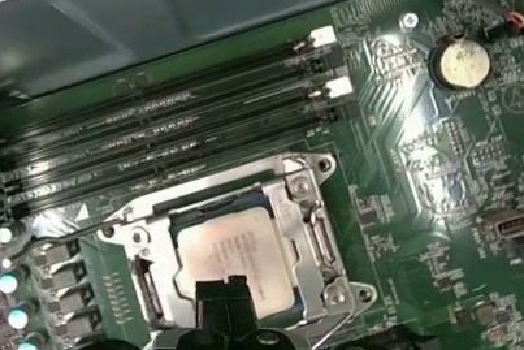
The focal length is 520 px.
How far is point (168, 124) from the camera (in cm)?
21.6
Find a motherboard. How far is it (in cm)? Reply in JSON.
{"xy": [356, 155], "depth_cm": 21.4}
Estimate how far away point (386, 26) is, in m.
0.215
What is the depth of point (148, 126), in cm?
21.6
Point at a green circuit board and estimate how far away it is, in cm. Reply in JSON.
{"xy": [434, 158], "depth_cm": 21.2}
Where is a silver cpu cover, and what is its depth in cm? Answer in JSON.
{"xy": [252, 219], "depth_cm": 20.6}
